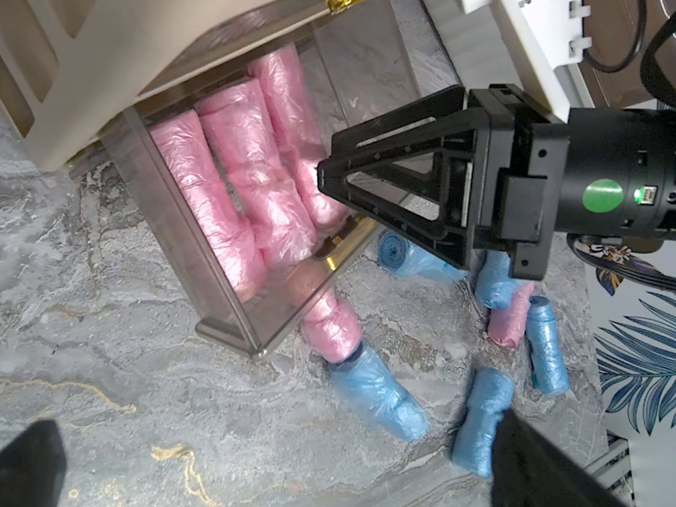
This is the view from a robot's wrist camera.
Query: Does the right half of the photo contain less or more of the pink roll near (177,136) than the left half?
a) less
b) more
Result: a
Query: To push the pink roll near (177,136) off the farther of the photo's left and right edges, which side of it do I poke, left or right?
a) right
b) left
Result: b
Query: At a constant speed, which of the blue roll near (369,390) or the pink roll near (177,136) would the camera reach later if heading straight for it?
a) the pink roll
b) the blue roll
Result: b
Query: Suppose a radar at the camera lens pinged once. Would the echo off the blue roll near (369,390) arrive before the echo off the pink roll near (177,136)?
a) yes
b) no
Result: b
